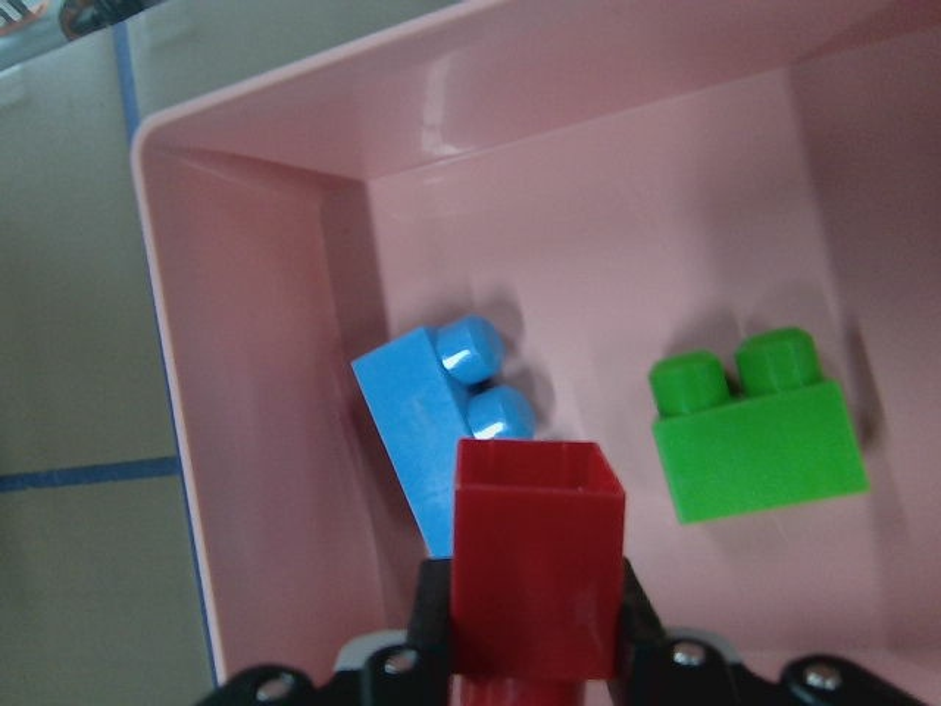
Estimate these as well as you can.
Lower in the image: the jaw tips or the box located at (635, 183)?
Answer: the jaw tips
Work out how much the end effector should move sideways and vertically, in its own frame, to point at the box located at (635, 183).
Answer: 55 millimeters to the right, 114 millimeters up
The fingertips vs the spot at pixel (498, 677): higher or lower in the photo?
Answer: higher
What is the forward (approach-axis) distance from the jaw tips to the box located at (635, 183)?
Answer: roughly 136 millimeters
